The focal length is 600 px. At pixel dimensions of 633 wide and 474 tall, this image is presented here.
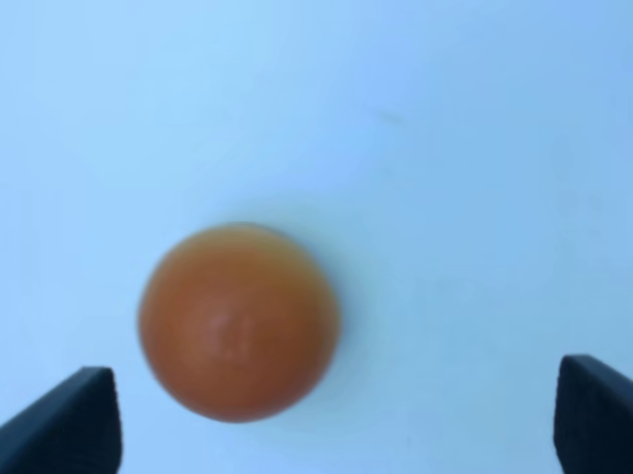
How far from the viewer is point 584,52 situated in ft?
0.65

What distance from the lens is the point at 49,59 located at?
207 mm

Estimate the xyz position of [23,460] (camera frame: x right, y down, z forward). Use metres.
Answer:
(-0.042, 0.032, 0.086)

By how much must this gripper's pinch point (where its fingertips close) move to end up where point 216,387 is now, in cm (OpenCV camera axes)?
(-3.2, 1.3, 5.5)

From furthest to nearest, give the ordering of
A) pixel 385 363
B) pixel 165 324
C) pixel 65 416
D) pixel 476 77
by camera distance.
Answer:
pixel 385 363
pixel 476 77
pixel 165 324
pixel 65 416

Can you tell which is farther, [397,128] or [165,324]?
[397,128]

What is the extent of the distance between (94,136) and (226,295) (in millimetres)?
84

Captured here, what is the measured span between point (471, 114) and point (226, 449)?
16.0 centimetres

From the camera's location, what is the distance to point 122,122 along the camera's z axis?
0.697ft

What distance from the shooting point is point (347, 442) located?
0.785 feet

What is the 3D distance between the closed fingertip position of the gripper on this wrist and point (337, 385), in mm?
117

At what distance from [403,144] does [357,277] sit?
0.05 metres

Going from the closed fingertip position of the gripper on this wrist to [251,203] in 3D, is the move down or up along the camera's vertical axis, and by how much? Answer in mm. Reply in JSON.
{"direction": "up", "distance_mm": 42}

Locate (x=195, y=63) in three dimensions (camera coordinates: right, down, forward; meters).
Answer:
(-0.042, -0.059, 0.205)

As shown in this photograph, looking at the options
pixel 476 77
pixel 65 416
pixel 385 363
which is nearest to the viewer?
pixel 65 416

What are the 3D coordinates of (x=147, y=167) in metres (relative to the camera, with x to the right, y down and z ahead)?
(-0.061, -0.025, 0.217)

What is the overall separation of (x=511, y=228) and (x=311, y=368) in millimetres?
88

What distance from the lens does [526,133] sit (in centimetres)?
20.5

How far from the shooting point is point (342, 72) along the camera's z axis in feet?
0.67

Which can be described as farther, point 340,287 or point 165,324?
point 340,287

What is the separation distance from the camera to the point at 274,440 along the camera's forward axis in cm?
24.1

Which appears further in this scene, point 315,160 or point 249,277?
point 315,160

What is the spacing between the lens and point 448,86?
0.20 meters

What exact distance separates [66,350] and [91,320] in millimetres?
16

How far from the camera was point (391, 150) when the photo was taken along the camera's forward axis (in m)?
0.21

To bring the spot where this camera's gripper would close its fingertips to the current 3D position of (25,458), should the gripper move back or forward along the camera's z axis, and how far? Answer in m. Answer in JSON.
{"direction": "back", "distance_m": 0.033}

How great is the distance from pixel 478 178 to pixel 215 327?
0.10 metres
